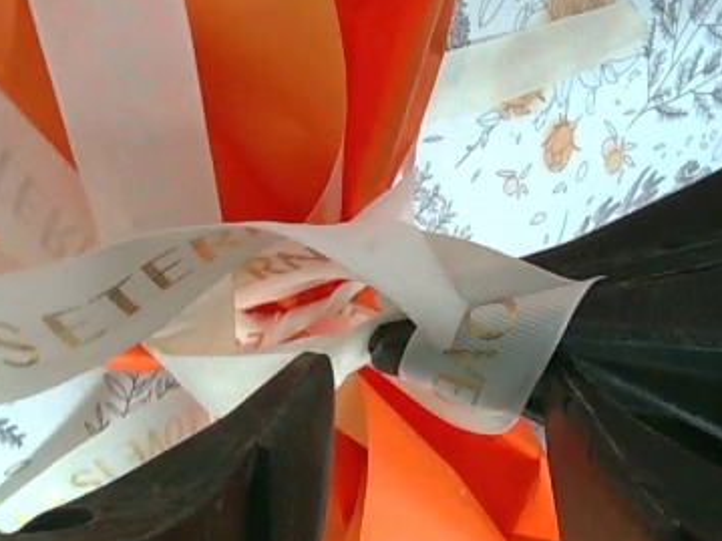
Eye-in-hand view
Q1. What distance separates the spot at x=113, y=69 from the camera (cm)? Just the number.
A1. 14.2

Q2. Give the depth of the spot at x=29, y=421 relative to the camera. [cm] Just the number.
A2. 22.7

Q3. Check which of the spot at x=668, y=91 and the sheer cream-white fabric ribbon at x=75, y=316 is farther from the camera.
A3. spot at x=668, y=91

Q4. Next, the distance between the sheer cream-white fabric ribbon at x=75, y=316 and the spot at x=668, y=91. [cm] Just the number.
A4. 29.9

Q5. how about the spot at x=286, y=405, is it farther than 27 centimeters from the camera
(Y/N)
A5. N

Q6. As seen in the photo, which lies farther from the camera: the spot at x=113, y=419 or the spot at x=477, y=149?
A6. spot at x=477, y=149

Q7. Does the spot at x=67, y=419 sit beyond the 12 centimeters mark from the camera? (Y/N)
A7. Y

